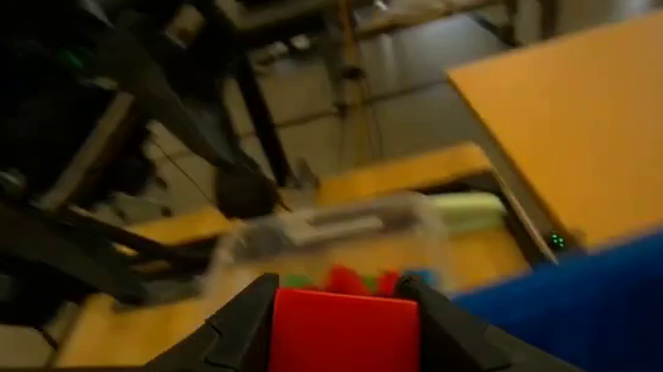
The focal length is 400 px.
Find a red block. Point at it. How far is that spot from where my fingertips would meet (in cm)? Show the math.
Where the fingertips would meet: at (336, 289), depth: about 10.9 cm
Red block: at (344, 348), depth: about 8.0 cm
Ahead = object depth - fingertip depth = 8.0 - 10.9 = -2.9 cm
Right of the fingertips: about -0.1 cm
Down from the fingertips: about 0.7 cm
Distance = sqrt(ahead^2 + right^2 + down^2) = sqrt((-2.9)^2 + (-0.1)^2 + 0.7^2) = 3.0 cm
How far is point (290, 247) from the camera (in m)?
0.539
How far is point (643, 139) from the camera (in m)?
0.617
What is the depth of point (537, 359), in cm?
6.1
